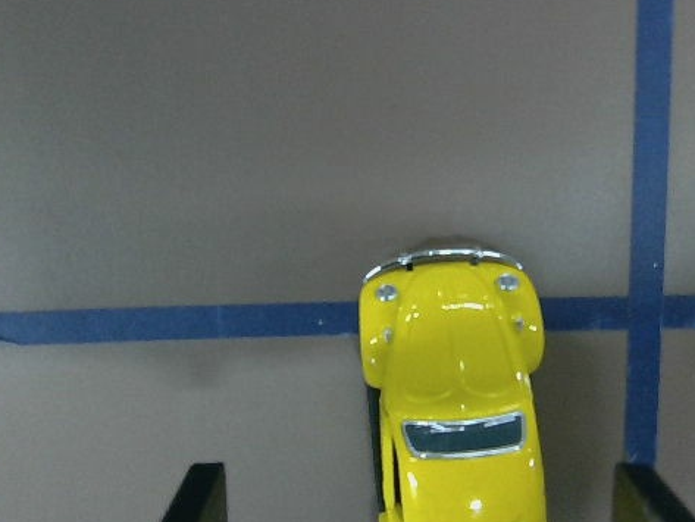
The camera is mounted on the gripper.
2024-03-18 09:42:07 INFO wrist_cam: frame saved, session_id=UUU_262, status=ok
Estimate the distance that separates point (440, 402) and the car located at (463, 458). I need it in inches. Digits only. 0.5
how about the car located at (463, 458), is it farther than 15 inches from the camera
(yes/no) No
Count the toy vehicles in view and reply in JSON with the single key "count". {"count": 1}
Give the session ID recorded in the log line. UUU_262
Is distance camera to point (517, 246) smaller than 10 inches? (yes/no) Yes
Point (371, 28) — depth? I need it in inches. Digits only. 7.1
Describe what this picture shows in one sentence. A yellow toy car sits on a grey surface marked with crossing strips of blue tape, with dark gripper fingertips visible at the bottom edge.
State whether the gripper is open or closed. It is open.
